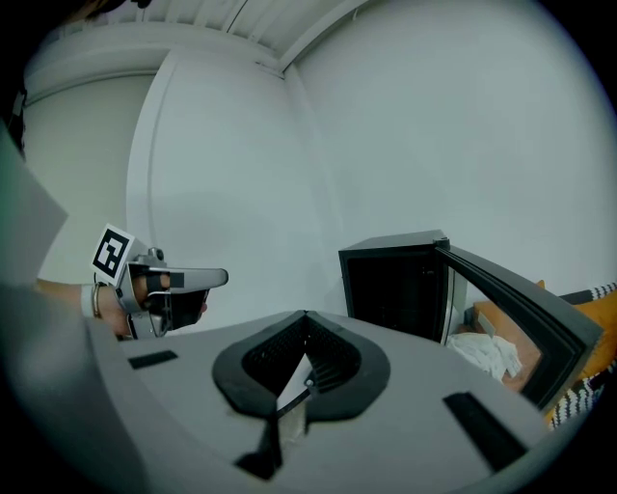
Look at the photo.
The distance from the camera to the spot at 221,247 is 0.592 metres.
Measured point to point, the spot at 182,221 and the spot at 395,152 are 1.046 metres apart.
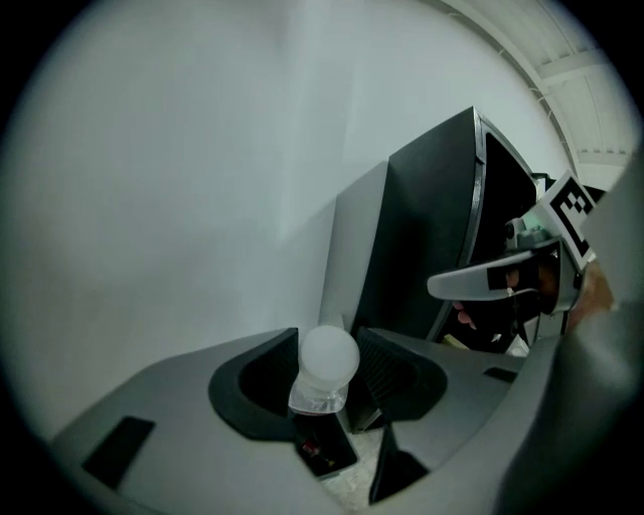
The distance from the camera to the spot at 342,190 is 0.499 metres.
Measured point to point, the spot at 259,158 and the spot at 342,190 are 0.328 metres apart.
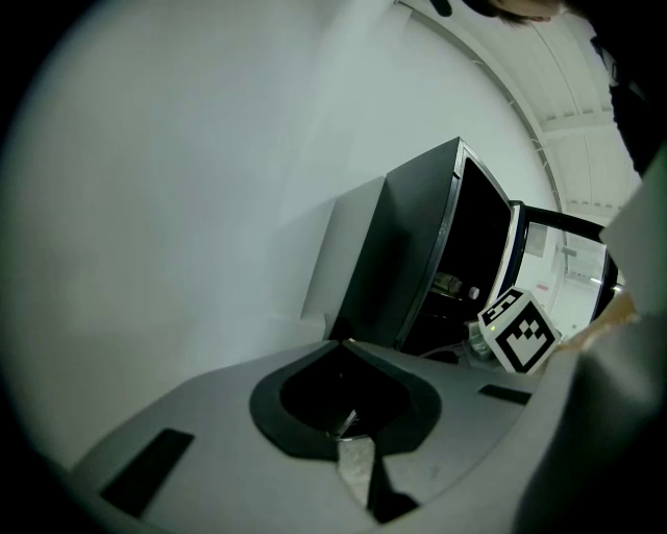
The distance from the camera to the spot at 261,173 is 0.425 metres.
Measured point to point, the spot at 383,177 and the spot at 338,255 are 0.374 metres apart.
